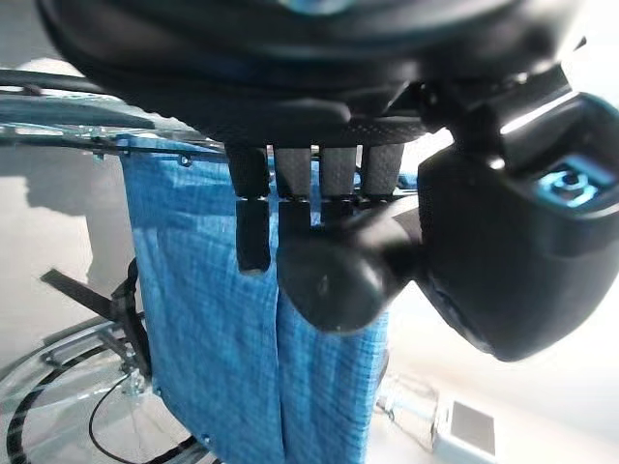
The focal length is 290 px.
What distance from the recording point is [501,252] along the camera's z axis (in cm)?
6.1

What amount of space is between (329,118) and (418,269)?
0.056 m

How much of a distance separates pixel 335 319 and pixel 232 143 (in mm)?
72

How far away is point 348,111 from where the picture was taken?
2.71 inches

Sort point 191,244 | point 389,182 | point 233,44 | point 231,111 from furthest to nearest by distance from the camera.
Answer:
point 191,244
point 389,182
point 231,111
point 233,44

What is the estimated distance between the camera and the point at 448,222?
7.3 centimetres

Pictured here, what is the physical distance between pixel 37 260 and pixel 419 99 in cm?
78.0

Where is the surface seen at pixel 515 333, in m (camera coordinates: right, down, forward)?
(0.044, 0.021, 0.067)

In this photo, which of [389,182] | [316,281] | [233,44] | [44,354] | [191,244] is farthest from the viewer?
[44,354]

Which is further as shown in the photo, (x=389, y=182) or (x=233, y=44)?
(x=389, y=182)

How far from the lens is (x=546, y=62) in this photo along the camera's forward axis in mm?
48

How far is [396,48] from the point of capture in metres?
0.046

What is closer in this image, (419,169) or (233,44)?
(233,44)

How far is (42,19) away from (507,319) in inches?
4.04

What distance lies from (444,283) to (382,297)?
1.8 centimetres

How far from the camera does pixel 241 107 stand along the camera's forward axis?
65mm

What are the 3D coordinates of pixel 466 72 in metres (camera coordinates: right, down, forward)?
(0.025, -0.030, 0.052)

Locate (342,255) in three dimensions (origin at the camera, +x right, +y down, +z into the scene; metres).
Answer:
(0.006, 0.004, 0.091)

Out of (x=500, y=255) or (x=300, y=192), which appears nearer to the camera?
(x=500, y=255)

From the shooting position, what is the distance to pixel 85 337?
0.669 metres

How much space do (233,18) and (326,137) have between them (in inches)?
2.01

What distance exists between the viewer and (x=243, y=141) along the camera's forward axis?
0.098 m

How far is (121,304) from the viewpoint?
629 millimetres
